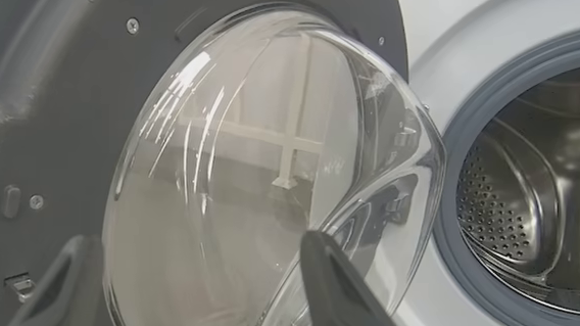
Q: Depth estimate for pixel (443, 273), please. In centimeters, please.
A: approximately 62.8 cm
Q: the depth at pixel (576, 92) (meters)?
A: approximately 0.843 m
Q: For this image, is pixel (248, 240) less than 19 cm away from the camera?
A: nope
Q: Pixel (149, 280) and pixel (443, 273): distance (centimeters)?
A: approximately 43.2 cm
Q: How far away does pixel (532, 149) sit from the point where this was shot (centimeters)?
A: approximately 91.2 cm
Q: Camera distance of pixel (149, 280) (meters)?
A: approximately 0.294 m
